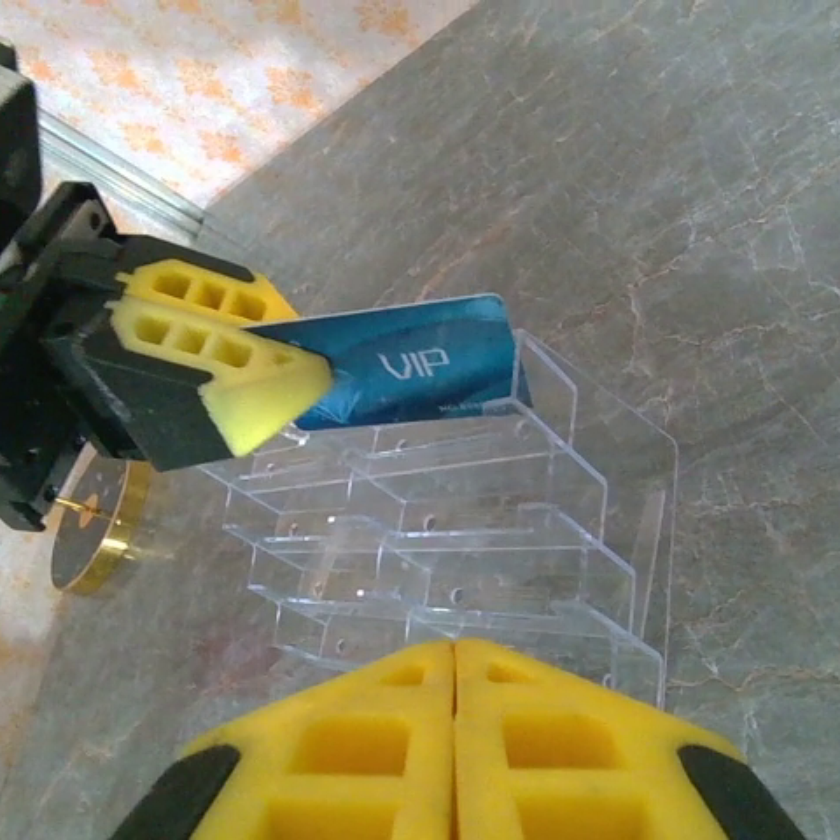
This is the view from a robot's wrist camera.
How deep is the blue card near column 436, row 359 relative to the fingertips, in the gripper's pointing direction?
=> The blue card near column 436, row 359 is 5.0in ahead.
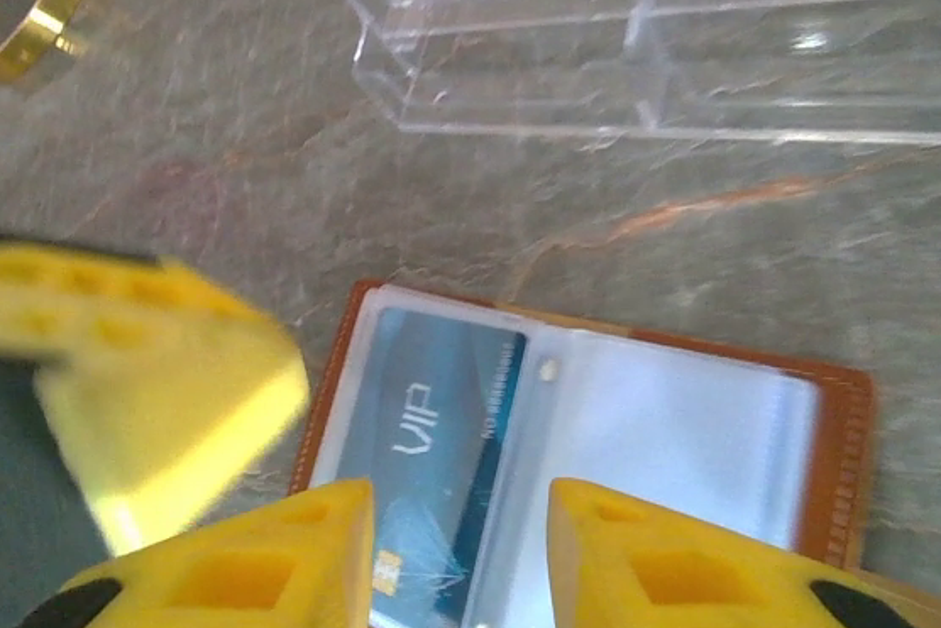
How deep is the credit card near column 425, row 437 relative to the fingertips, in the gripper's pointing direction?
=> The credit card near column 425, row 437 is 3.3in ahead.
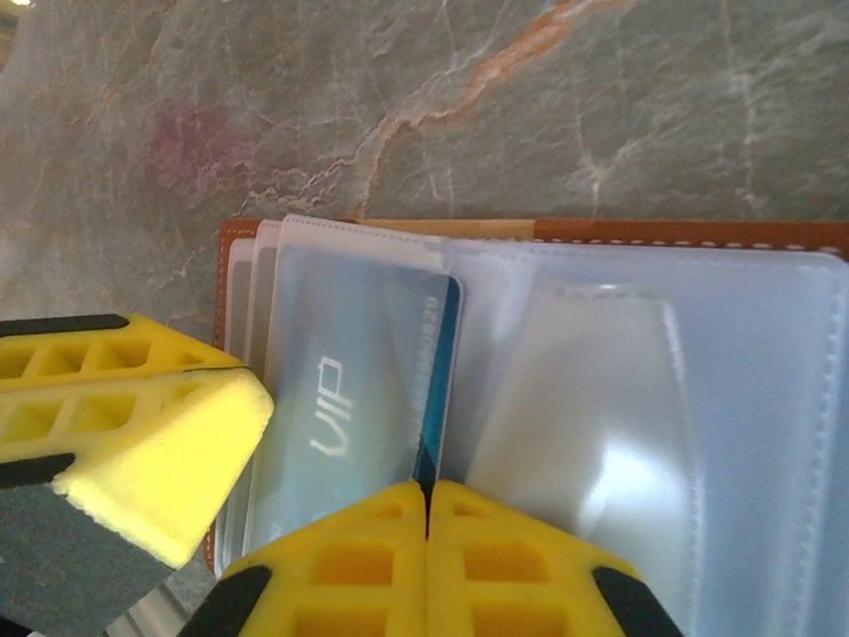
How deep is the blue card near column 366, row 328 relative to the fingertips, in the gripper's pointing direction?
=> The blue card near column 366, row 328 is 0.8in ahead.
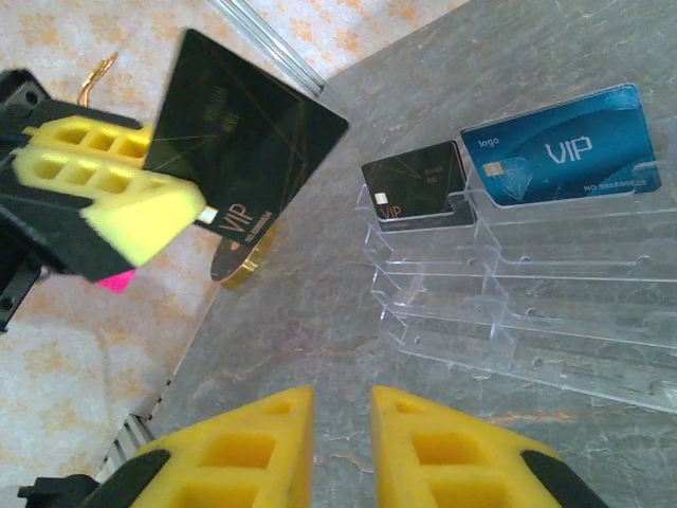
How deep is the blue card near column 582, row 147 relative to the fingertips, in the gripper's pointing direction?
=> The blue card near column 582, row 147 is 5.2in ahead.
